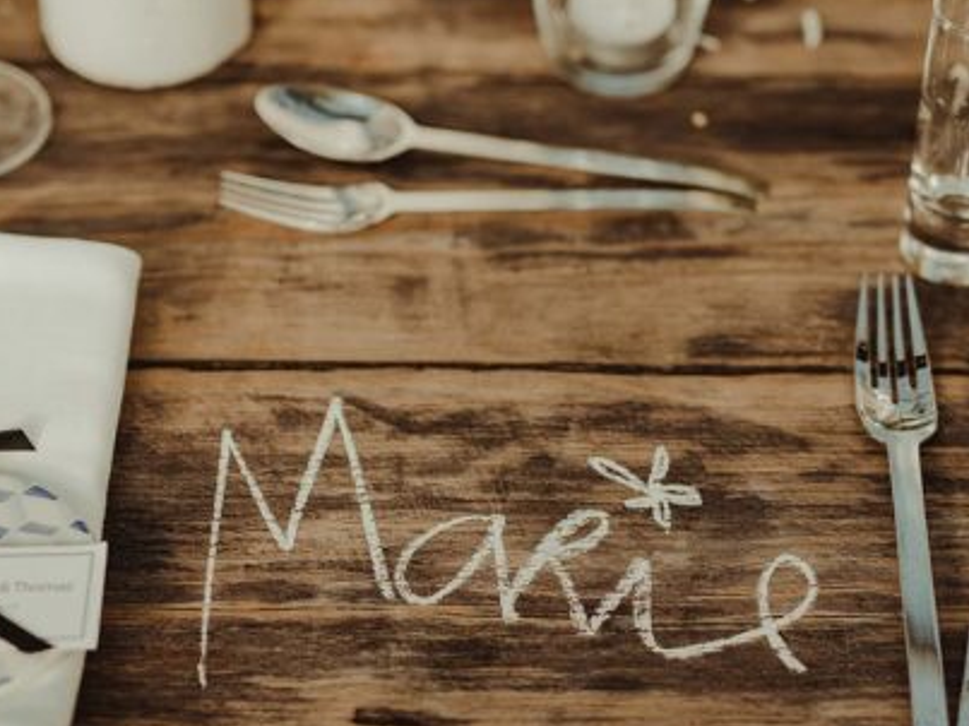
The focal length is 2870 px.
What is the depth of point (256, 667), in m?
0.84
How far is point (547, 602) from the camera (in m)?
0.86
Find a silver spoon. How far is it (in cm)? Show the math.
Location: (397, 135)
Endpoints: (253, 106), (758, 188)
Span in pixels = √((758 - 253)² + (188 - 106)²) = 512 px
True span ≈ 18.0 cm
Distance from the camera = focal length · true span / span in pixels = 2870 · 18.0 / 512 = 100.9 cm
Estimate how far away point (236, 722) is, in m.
0.83
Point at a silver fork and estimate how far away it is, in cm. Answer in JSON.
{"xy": [902, 436], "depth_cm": 90.7}
